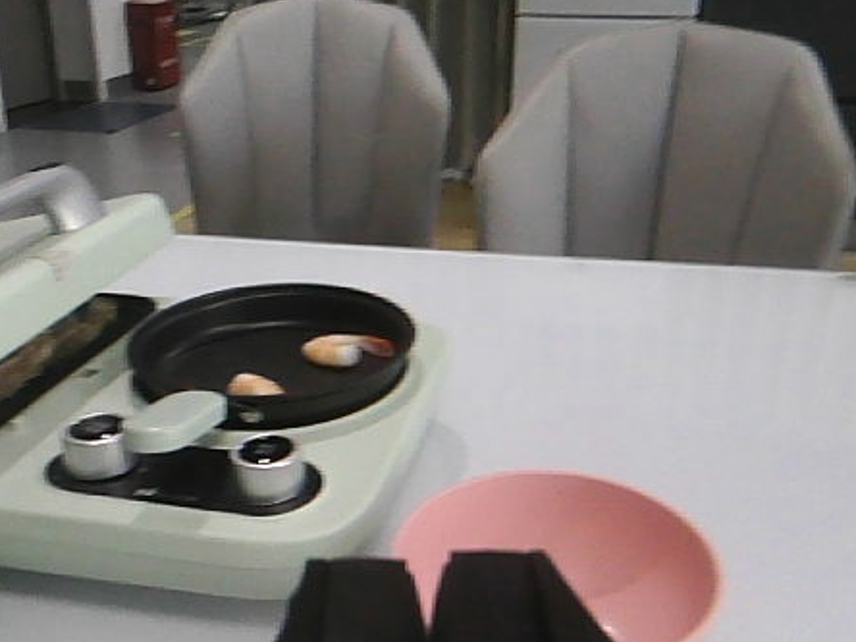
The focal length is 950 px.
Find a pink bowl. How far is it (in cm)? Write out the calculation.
Position in the image: (635, 561)
Edge pixels: (410, 520), (717, 601)
Apparent size = sqrt((717 - 410)**2 + (601 - 520)**2) = 318 px
Real size ~ 12.9 cm
Distance = focal length * real size / apparent size = 950 * 12.9 / 318 = 38.5 cm
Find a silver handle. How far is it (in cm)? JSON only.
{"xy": [60, 191], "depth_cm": 52.7}
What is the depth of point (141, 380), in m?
0.513
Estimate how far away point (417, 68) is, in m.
1.694
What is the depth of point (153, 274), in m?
0.871
